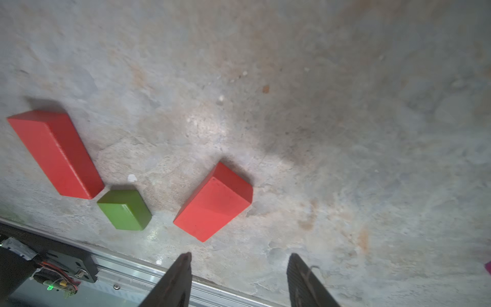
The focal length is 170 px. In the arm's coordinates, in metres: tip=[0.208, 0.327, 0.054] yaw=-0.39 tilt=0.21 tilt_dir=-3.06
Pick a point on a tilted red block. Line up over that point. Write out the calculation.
Tilted red block: pixel (213, 205)
Spot straight below the gripper: (250, 200)
Offset right in the picture ≈ -0.024 m
Offset up in the picture ≈ 0.008 m, after correcting for the viewing angle (in raw pixels, the point is below the landing spot)
Picture right, in the arm's axes = (cos(yaw), sin(yaw)) = (cos(-0.39), sin(-0.39)) = (0.925, -0.380)
Picture up, in the arm's axes = (-sin(yaw), cos(yaw)) = (0.380, 0.925)
Move = offset right × picture right + offset up × picture up = -0.024 × (0.925, -0.380) + 0.008 × (0.380, 0.925) = (-0.019, 0.017) m
Target = tip + move = (0.208, 0.327) + (-0.019, 0.017) = (0.189, 0.344) m
Distance to move = √((-0.019)² + 0.017²) = 0.025 m
Lined up before moving (within 0.02 m)? 0.025 ≥ 0.02, so no
